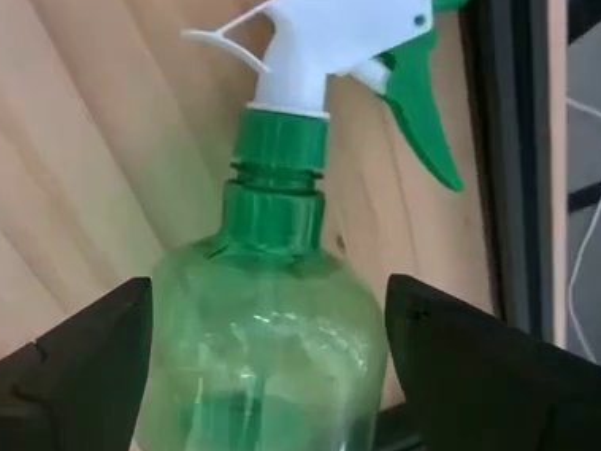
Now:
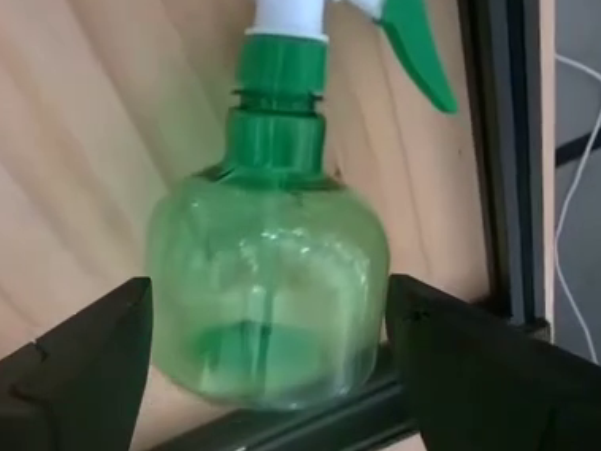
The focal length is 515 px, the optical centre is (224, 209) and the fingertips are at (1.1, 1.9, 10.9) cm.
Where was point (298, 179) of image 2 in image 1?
[295, 259]
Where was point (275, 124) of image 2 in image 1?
[272, 202]
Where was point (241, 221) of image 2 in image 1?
[234, 301]
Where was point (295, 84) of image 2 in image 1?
[294, 163]
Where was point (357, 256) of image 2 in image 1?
[354, 341]
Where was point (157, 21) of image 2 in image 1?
[155, 88]
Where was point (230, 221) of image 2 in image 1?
[223, 299]
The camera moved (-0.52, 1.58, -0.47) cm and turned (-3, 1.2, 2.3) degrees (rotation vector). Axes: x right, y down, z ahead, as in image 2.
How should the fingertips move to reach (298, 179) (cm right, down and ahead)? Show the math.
In image 1: (295, 259)
Lens distortion: small
With the camera's turn undone = (295, 259) rotated by (3, -1.2, -2.3) degrees = (285, 229)
Shift in y = 229 - 179 = 50 px
Pixels from centre = 229 - 209 = 20 px
Depth = (focal length * move down - pixels from centre * move ahead) / shift = (515 * 1.58 - 20 * (-0.47)) / 50 = (813.7 - (-9.4)) / 50 = 823.1 / 50 = 16.5 cm
Right of the camera = (x - centre x) * depth / focal length = (298 - 224) * 16.5 / 515 = 2.4 cm
Down from the camera = (y - centre y) * depth / focal length = (179 - 209) * 16.5 / 515 = -1.0 cm
Offset = (right, down, depth) - fingertips = (2.4, -1.0, 16.5) - (1.1, 1.9, 10.9) = (1.3, -2.9, 5.6) cm
If I closed now, would that point be between the fingertips? no
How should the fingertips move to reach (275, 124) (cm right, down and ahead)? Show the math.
In image 1: (272, 202)
Lens distortion: small
With the camera's turn undone = (272, 202) rotated by (3, -1.2, -2.3) degrees = (260, 173)
Shift in y = 173 - 124 = 49 px
Pixels from centre = 173 - 209 = -36 px
Depth = (focal length * move down - pixels from centre * move ahead) / shift = (515 * 1.58 - (-36) * (-0.47)) / 49 = (813.7 - 16.92) / 49 = 796.78 / 49 = 16.3 cm
Right of the camera = (x - centre x) * depth / focal length = (275 - 224) * 16.3 / 515 = 1.6 cm
Down from the camera = (y - centre y) * depth / focal length = (124 - 209) * 16.3 / 515 = -2.7 cm
Offset = (right, down, depth) - fingertips = (1.6, -2.7, 16.3) - (1.1, 1.9, 10.9) = (0.5, -4.6, 5.4) cm
If I closed now, would that point be between the fingertips? no
